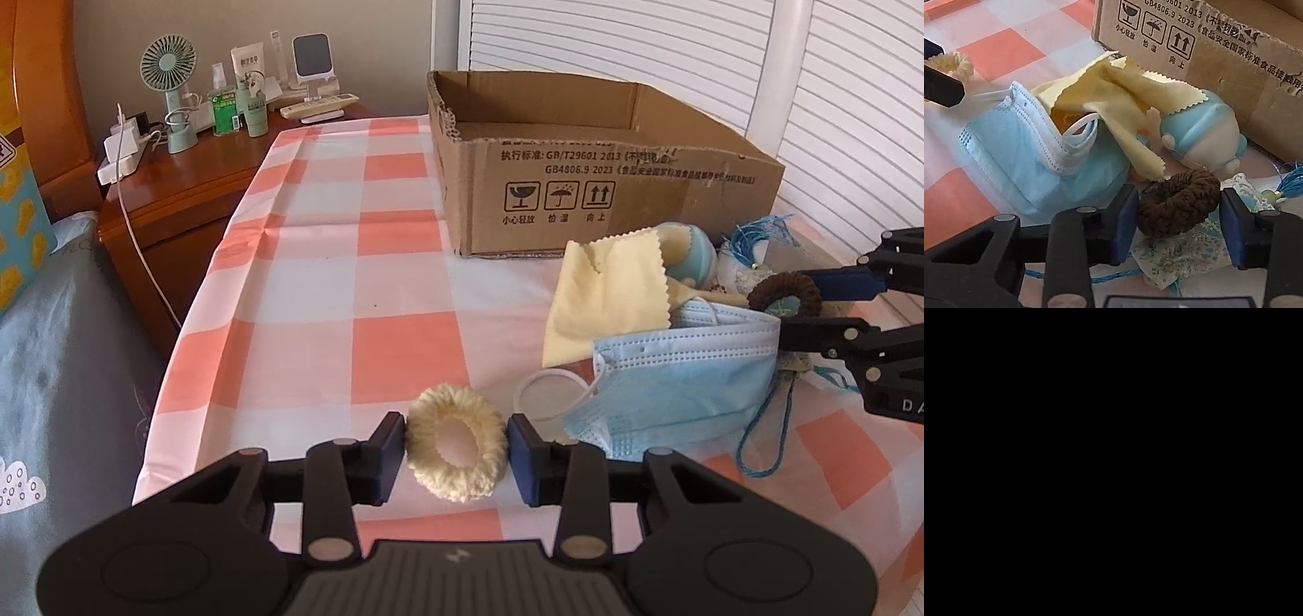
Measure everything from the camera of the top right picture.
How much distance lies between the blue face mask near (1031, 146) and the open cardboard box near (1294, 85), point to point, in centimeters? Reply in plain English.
Measured point to point, the blue face mask near (1031, 146) and the open cardboard box near (1294, 85) are 15.4 centimeters apart.
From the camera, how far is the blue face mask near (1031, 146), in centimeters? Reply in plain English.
The distance from the camera to the blue face mask near (1031, 146) is 18.9 centimeters.
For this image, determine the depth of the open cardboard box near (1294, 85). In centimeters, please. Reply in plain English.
The estimated depth of the open cardboard box near (1294, 85) from the camera is 20.3 centimeters.
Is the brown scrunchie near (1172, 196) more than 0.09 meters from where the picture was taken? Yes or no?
Yes.
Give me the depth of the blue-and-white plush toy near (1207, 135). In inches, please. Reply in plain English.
The depth of the blue-and-white plush toy near (1207, 135) is 8.1 inches.
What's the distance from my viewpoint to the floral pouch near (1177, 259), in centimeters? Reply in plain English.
The floral pouch near (1177, 259) has a depth from the camera of 16.6 centimeters.
